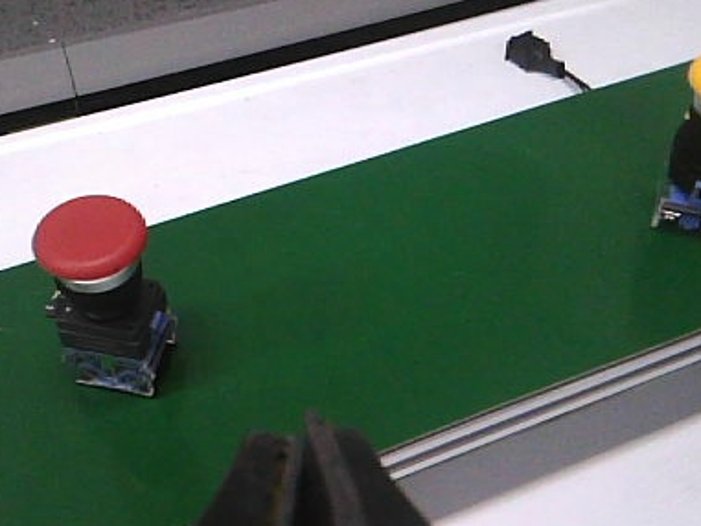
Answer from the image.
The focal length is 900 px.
How far back from the lens is point <350, 440>, in millimeters? Roughly is fine. Just the number.
112
From the camera, how far is point <521, 383>, in millimeters? Roughly is fine. Just the number.
346
distance from camera to point <689, 11>, in millimeters? Roughly is fine. Just the number.
642
